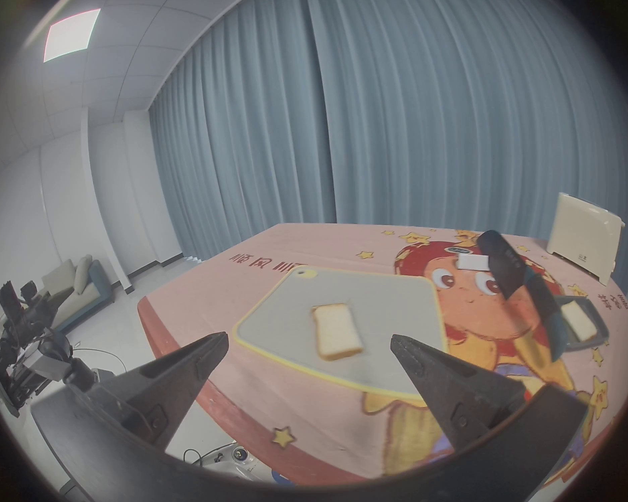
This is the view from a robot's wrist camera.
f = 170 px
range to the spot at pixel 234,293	29.6 centimetres
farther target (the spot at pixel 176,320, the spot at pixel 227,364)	The spot at pixel 176,320
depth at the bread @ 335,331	18.7 centimetres
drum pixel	No drum in view
